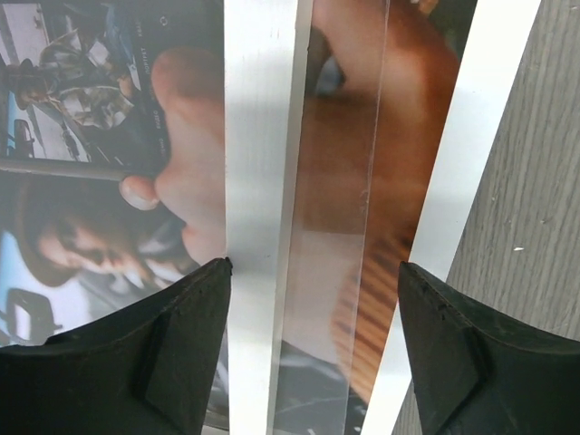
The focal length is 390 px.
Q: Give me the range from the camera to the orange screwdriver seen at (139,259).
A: not in this picture
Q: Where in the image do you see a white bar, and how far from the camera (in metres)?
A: (258,136), 0.130 m
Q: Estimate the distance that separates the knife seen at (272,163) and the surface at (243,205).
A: not in view
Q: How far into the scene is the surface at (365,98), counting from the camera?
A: 0.125 m
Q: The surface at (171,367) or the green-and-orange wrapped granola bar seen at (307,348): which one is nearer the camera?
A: no green-and-orange wrapped granola bar visible
